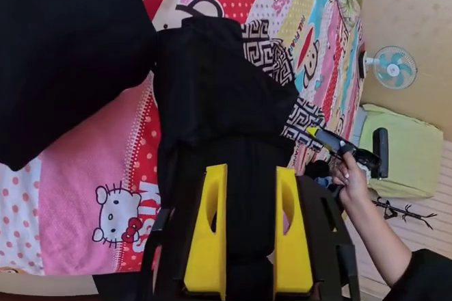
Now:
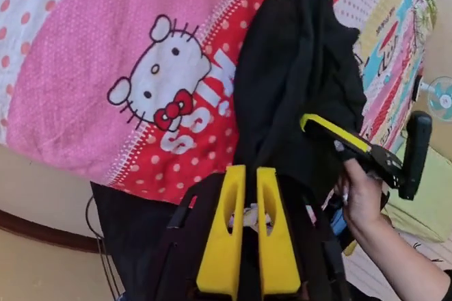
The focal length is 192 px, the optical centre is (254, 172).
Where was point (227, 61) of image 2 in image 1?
[149, 185]
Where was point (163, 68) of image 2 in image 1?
[114, 214]
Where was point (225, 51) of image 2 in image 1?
[145, 180]
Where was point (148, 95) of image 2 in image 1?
[113, 230]
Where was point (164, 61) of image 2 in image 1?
[113, 210]
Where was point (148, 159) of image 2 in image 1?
[129, 258]
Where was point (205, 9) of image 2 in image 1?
[119, 167]
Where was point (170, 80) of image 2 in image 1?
[121, 217]
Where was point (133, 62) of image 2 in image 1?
[97, 219]
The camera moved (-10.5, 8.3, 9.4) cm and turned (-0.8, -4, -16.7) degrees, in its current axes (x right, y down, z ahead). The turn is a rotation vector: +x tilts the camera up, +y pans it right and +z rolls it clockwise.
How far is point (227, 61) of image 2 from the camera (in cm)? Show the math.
Same point in image 1: (149, 185)
Lens distortion: too large to triangulate
Depth by eye: about 16.9 cm
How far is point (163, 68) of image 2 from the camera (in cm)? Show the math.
Same point in image 1: (114, 214)
Lens distortion: too large to triangulate
Depth by eye: about 13.3 cm
